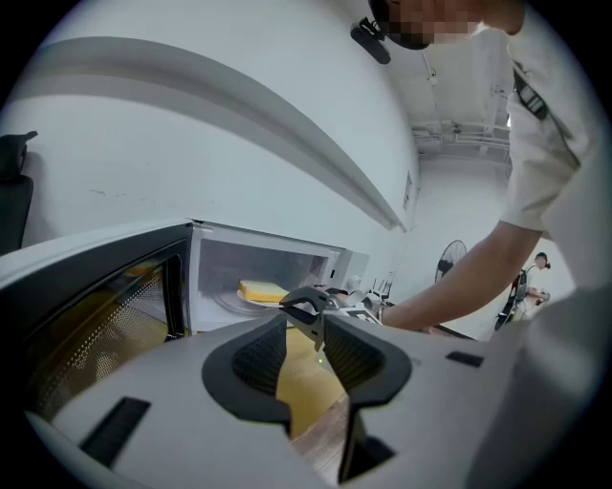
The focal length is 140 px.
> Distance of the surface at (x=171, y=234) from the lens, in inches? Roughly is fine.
5 inches
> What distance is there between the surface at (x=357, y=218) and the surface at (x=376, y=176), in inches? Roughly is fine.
16 inches
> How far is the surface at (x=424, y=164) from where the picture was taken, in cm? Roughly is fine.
229 centimetres
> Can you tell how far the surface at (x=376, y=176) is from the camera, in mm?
1055 millimetres
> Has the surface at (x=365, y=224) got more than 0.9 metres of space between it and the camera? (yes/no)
yes
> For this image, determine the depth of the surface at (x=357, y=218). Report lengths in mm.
1284 millimetres
